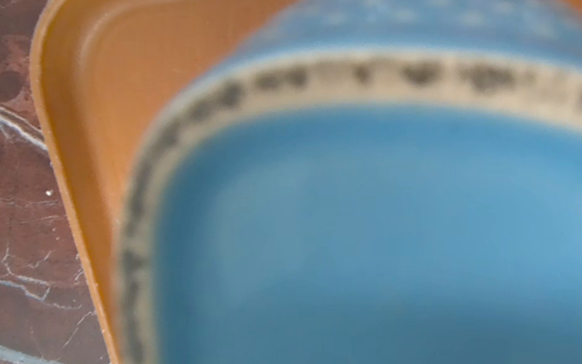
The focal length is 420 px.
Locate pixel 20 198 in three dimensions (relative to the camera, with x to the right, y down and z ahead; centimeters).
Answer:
(-9.9, 0.5, 19.1)

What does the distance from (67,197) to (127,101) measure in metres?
0.036

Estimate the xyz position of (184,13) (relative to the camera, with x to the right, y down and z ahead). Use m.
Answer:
(-0.032, -0.050, 0.142)

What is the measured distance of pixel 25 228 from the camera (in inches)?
7.68

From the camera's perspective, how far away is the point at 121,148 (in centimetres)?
16.5

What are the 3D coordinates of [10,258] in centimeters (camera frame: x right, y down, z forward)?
(-10.6, 2.7, 20.2)

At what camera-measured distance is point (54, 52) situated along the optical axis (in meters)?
0.153

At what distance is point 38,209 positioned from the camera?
190mm

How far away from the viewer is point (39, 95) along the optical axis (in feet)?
0.509

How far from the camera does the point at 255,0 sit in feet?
0.438

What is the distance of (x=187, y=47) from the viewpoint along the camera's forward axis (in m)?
0.145

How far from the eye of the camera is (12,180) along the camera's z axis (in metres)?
0.190

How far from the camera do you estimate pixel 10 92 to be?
178 millimetres
